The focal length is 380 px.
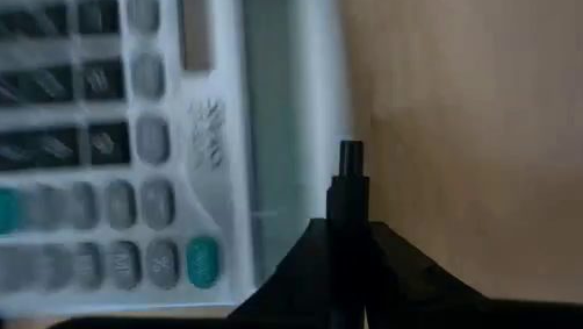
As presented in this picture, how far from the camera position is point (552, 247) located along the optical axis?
123mm

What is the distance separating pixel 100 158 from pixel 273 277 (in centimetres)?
11.1

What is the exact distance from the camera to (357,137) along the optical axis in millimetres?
141

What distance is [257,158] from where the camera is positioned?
14.3 cm

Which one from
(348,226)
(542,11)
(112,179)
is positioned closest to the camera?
(348,226)

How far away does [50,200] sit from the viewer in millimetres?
154

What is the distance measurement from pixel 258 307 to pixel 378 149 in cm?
9.3

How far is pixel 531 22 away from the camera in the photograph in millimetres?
121

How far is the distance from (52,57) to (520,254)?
19.2 centimetres

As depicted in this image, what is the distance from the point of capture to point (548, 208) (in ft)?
0.402

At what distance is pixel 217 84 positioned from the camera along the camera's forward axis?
0.144 metres

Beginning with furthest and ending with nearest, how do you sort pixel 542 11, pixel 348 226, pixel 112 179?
pixel 112 179 > pixel 542 11 > pixel 348 226

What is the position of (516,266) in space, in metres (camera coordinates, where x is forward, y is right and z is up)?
(0.126, 0.077, -0.035)

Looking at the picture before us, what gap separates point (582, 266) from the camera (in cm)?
12.0

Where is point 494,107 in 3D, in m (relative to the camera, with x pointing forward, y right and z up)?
(0.126, 0.069, 0.019)

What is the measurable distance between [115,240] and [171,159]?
4.0cm

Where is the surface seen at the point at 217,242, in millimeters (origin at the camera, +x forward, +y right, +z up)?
(145, -28, -30)

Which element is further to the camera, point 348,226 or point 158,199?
point 158,199

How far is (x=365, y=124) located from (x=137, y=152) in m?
0.089

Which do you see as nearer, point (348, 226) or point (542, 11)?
point (348, 226)

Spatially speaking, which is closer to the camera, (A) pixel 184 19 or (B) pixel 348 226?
(B) pixel 348 226

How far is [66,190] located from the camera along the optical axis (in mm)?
153
